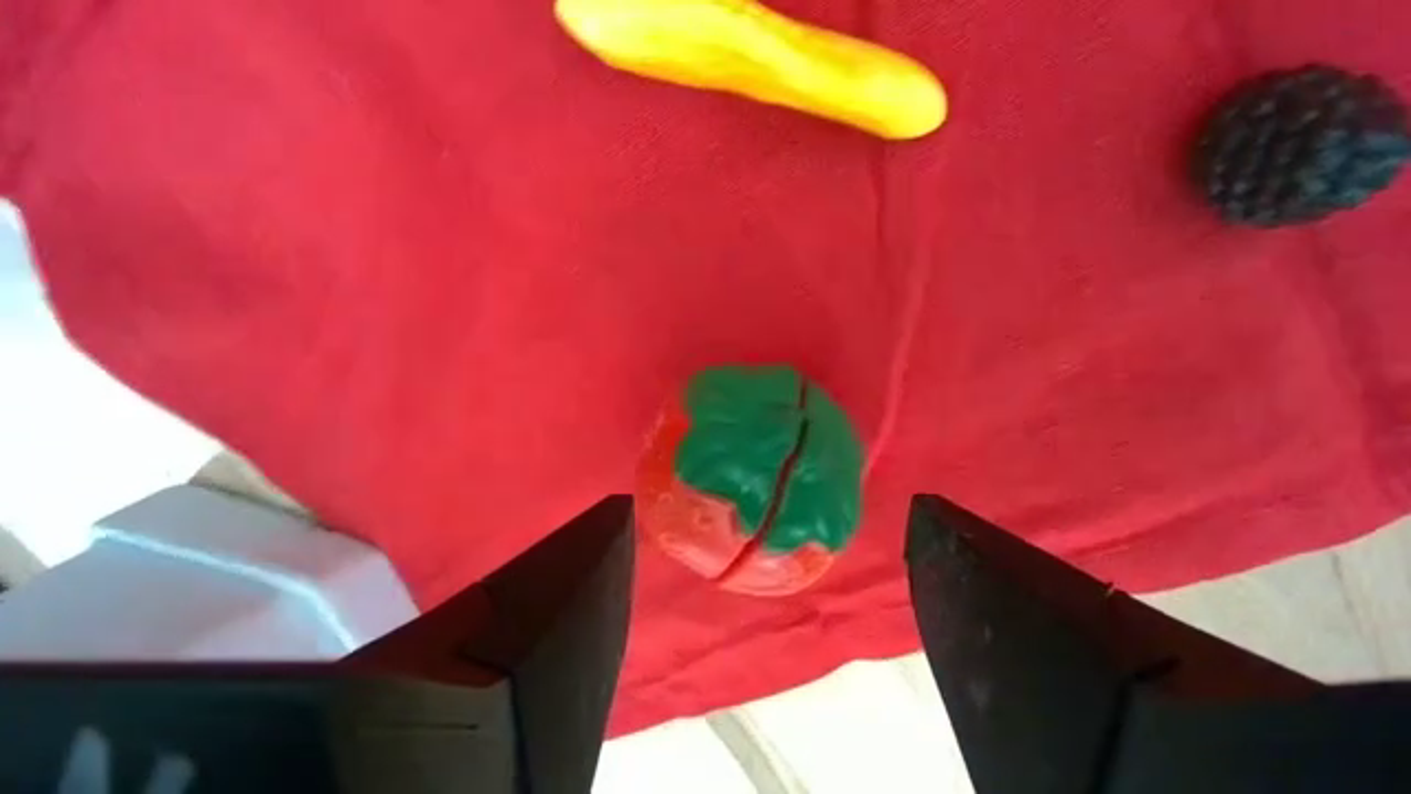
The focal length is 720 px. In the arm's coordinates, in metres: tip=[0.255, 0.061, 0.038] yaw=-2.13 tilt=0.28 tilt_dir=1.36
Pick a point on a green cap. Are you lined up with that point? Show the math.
Green cap: pixel (750, 479)
Where the gripper would land: (787, 502)
Error right in the image ≈ -0.006 m
Error up in the image ≈ 0.003 m
Image right, in the arm's axes = (cos(yaw), sin(yaw)) = (cos(-2.13), sin(-2.13)) = (-0.531, -0.848)
Image up, in the arm's axes = (-sin(yaw), cos(yaw)) = (0.848, -0.531)
Move = error right · image right + error up · image up = -0.006 · (-0.531, -0.848) + 0.003 · (0.848, -0.531) = (0.006, 0.003) m
Goal = tip + move = (0.255, 0.061) + (0.006, 0.003) = (0.261, 0.064) m
Length of the move = √(0.006² + 0.003²) = 0.007 m
Lined up (within 0.02 m)? 0.007 < 0.02, so yes
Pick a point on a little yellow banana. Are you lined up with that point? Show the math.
Little yellow banana: pixel (752, 65)
Where the gripper would land: (787, 502)
Error right in the image ≈ -0.013 m
Error up in the image ≈ 0.065 m
Image right, in the arm's axes = (cos(yaw), sin(yaw)) = (cos(-2.13), sin(-2.13)) = (-0.531, -0.848)
Image up, in the arm's axes = (-sin(yaw), cos(yaw)) = (0.848, -0.531)
Move = error right · image right + error up · image up = -0.013 · (-0.531, -0.848) + 0.065 · (0.848, -0.531) = (0.062, -0.023) m
Goal = tip + move = (0.255, 0.061) + (0.062, -0.023) = (0.317, 0.038) m
Length of the move = √(0.062² + (-0.023)²) = 0.066 m
Lined up (within 0.02 m)? 0.066 ≥ 0.02, so no
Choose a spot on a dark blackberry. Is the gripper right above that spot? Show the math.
Dark blackberry: pixel (1301, 144)
Where the gripper would land: (787, 502)
Error right in the image ≈ 0.064 m
Error up in the image ≈ 0.056 m
Image right, in the arm's axes = (cos(yaw), sin(yaw)) = (cos(-2.13), sin(-2.13)) = (-0.531, -0.848)
Image up, in the arm's axes = (-sin(yaw), cos(yaw)) = (0.848, -0.531)
Move = error right · image right + error up · image up = 0.064 · (-0.531, -0.848) + 0.056 · (0.848, -0.531) = (0.014, -0.084) m
Goal = tip + move = (0.255, 0.061) + (0.014, -0.084) = (0.269, -0.023) m
Length of the move = √(0.014² + (-0.084)²) = 0.085 m
Lined up (within 0.02 m)? 0.085 ≥ 0.02, so no
